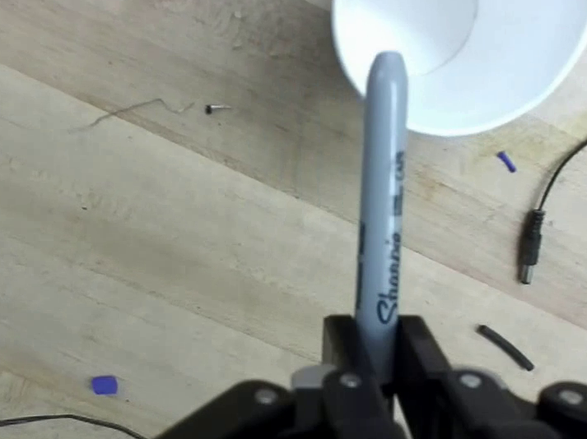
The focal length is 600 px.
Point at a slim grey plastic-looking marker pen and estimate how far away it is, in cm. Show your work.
Pixel: (383, 202)
Opposite edges: (360, 216), (402, 218)
Apparent size = sqrt((402 - 360)^2 + (218 - 216)^2) = 42 px
Physical size ≈ 1.1 cm
Depth = focal length * physical size / apparent size = 600 * 1.1 / 42 = 15.7 cm
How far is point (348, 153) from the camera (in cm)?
33.4
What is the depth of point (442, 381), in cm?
13.0
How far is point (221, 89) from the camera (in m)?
0.32
